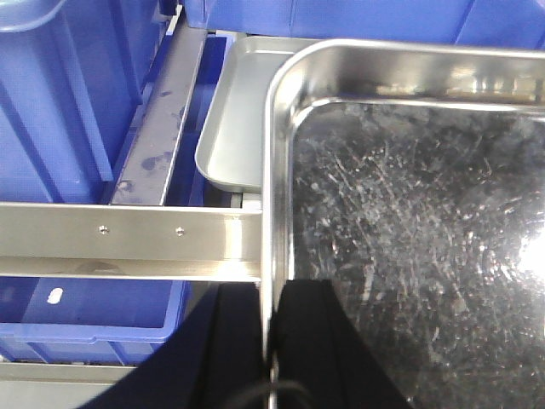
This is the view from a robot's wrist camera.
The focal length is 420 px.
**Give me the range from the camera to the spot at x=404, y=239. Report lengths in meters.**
I'd estimate 0.198 meters.

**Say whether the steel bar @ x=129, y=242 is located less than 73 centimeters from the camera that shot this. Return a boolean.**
true

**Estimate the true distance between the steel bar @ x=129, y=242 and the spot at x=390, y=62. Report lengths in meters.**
It's about 0.232 meters.

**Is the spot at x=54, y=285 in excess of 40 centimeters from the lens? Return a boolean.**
true

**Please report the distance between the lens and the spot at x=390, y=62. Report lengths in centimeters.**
It's 23.8 centimeters away.

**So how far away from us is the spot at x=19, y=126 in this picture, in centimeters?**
The spot at x=19, y=126 sits about 26.1 centimeters away.

